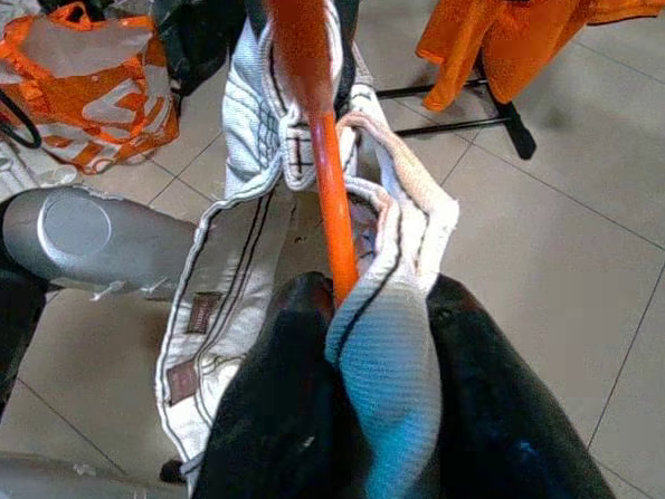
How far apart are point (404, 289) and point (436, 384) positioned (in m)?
0.013

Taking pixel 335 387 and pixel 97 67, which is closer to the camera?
pixel 335 387

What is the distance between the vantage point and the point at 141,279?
1.299 ft

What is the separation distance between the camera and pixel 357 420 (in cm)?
6.2

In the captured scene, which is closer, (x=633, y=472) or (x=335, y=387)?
(x=335, y=387)

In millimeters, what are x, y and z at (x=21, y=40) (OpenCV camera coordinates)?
(-596, -401, 866)

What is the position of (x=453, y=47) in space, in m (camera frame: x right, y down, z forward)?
(0.257, -0.432, 0.959)

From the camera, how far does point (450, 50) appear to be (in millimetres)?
981

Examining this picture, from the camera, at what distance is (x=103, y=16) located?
1.058m

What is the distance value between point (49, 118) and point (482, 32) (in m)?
0.910

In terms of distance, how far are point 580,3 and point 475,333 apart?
956 millimetres

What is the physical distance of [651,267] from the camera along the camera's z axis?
3.273 ft

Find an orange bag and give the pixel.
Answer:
(83, 75)

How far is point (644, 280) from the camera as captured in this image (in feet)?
3.230

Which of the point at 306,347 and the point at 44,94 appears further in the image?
the point at 44,94

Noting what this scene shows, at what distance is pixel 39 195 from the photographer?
0.344 metres

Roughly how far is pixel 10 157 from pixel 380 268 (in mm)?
1197

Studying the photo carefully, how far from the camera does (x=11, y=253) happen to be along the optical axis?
339 millimetres
